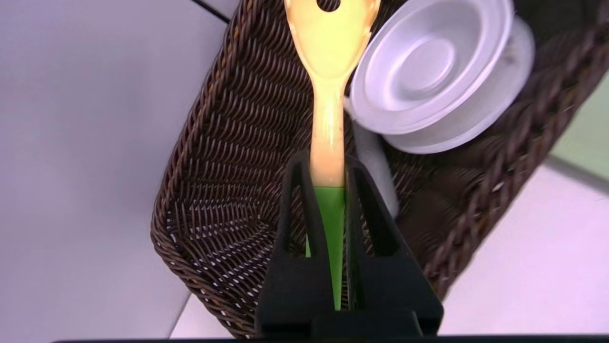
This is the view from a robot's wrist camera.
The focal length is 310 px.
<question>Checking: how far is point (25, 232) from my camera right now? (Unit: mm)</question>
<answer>Around 187 millimeters</answer>
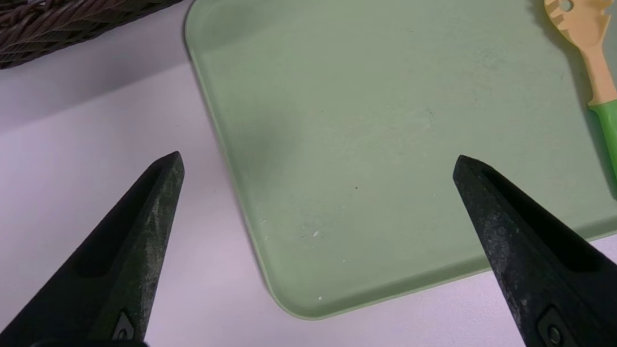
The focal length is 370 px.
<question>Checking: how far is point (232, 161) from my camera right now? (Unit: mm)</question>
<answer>Around 292 millimeters</answer>
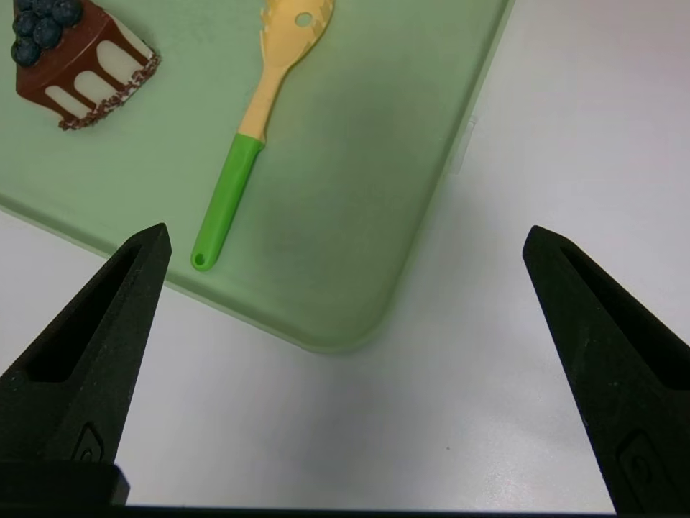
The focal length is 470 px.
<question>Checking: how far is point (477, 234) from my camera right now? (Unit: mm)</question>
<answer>Around 237 millimeters</answer>
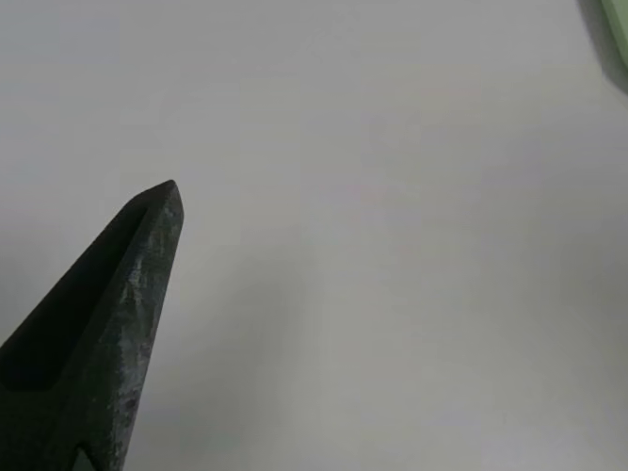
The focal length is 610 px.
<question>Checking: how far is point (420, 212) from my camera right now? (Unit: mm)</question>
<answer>Around 269 millimeters</answer>
